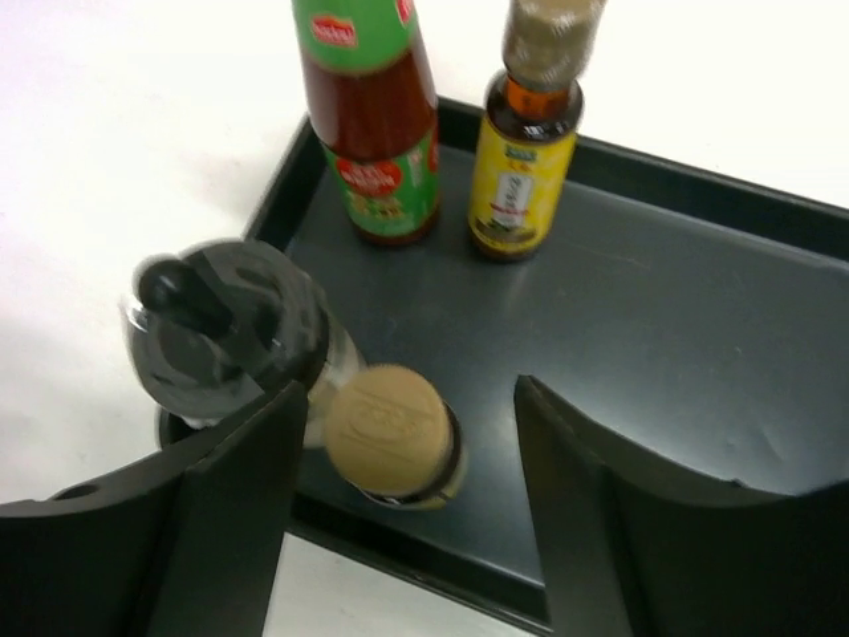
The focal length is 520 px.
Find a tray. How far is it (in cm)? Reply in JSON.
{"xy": [679, 305], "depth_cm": 27.7}
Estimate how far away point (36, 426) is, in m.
0.272
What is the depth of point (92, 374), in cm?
27.9
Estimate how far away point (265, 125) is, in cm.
32.4
